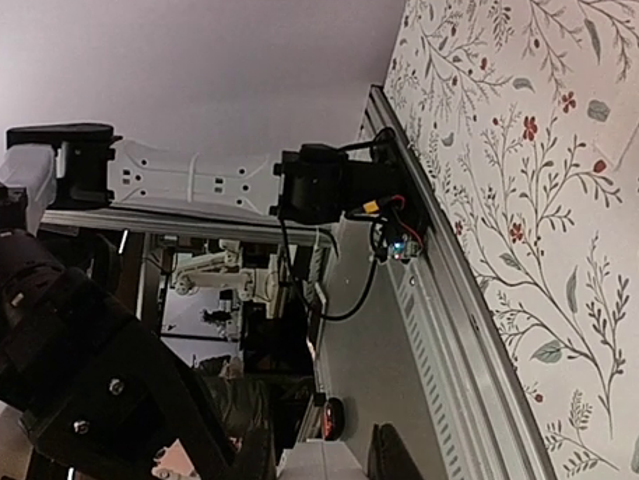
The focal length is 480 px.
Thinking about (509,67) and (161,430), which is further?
(509,67)

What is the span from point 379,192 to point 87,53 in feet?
1.55

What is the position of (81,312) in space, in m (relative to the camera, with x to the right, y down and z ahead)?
(-0.091, 0.029, 0.168)

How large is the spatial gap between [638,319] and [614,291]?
24 mm

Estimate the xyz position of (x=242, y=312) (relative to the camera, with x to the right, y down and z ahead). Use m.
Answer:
(-0.645, 0.616, 3.971)

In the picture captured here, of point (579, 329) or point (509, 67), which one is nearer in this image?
point (579, 329)

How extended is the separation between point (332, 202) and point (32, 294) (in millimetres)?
370

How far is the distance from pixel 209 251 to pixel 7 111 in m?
0.83

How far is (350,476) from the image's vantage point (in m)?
0.08

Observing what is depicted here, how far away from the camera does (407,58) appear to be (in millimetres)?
569

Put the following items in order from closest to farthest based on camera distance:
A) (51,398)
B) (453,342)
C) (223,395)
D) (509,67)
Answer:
(51,398)
(509,67)
(453,342)
(223,395)

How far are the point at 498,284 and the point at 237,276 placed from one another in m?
1.19

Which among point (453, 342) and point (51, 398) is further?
point (453, 342)

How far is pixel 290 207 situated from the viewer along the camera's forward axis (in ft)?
1.71

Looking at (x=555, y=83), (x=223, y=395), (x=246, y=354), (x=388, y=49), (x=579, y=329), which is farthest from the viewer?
(x=246, y=354)

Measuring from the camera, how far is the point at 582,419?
9.62 inches

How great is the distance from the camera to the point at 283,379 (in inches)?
147.46

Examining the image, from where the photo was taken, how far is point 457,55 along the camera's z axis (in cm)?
43.4

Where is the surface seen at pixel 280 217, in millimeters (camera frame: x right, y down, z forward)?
(-43, -25, 525)

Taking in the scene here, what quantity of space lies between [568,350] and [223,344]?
387.0cm

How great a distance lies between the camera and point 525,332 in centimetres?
31.3

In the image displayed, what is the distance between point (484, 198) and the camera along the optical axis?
38.3cm

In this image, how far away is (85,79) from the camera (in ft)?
2.09
